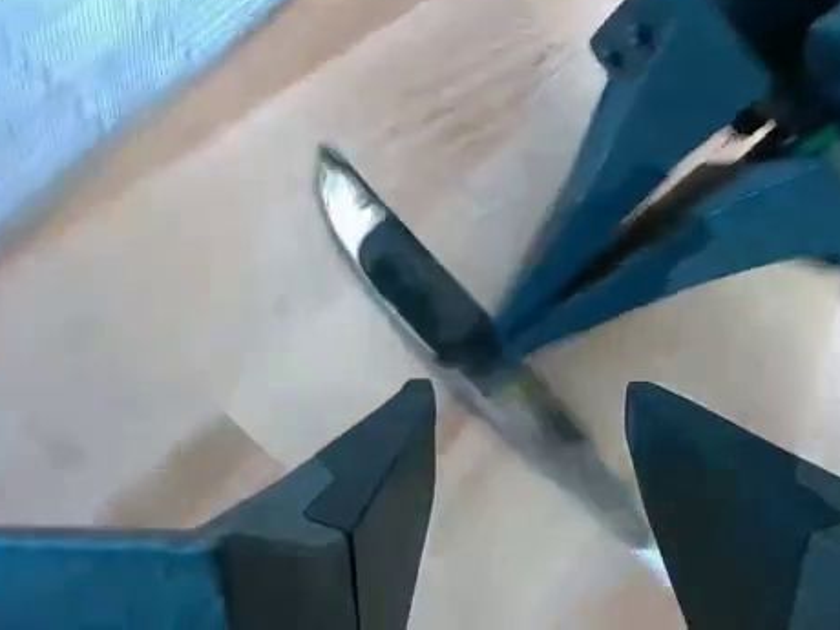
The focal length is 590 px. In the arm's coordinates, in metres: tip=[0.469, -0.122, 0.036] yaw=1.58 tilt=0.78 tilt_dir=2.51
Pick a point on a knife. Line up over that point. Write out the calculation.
Knife: at (446, 327)
Going straight down, the gripper lands at: (438, 421)
Error right in the image ≈ 0.001 m
Error up in the image ≈ 0.023 m
Image right, in the arm's axes = (cos(yaw), sin(yaw)) = (cos(1.58), sin(1.58)) = (-0.009, 1.000)
Image up, in the arm's axes = (-sin(yaw), cos(yaw)) = (-1.000, -0.009)
Move = error right · image right + error up · image up = 0.001 · (-0.009, 1.000) + 0.023 · (-1.000, -0.009) = (-0.023, 0.001) m
Goal = tip + move = (0.469, -0.122) + (-0.023, 0.001) = (0.446, -0.121) m
Length of the move = √((-0.023)² + 0.001²) = 0.023 m
Lined up to begin with (within 0.02 m)? 0.023 ≥ 0.02, so no
